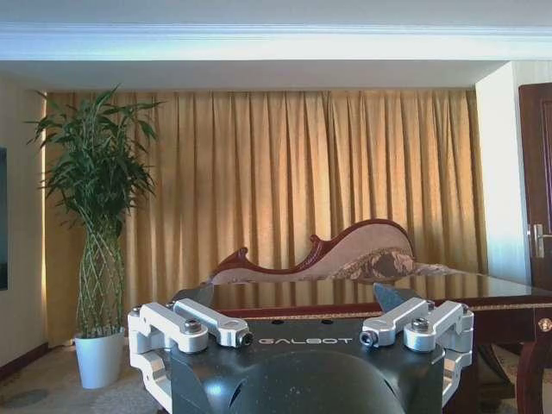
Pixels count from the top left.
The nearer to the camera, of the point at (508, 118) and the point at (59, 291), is the point at (508, 118).
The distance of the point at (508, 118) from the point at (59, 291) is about 4.05 m.
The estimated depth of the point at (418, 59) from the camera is 2.57 m.
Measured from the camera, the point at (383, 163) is 3.36 m away.
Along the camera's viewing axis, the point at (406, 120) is 3.40 m out.
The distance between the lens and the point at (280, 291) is 1.29 m.
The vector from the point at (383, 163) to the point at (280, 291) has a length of 2.44 m.
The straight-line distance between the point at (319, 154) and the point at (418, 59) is 1.14 m.
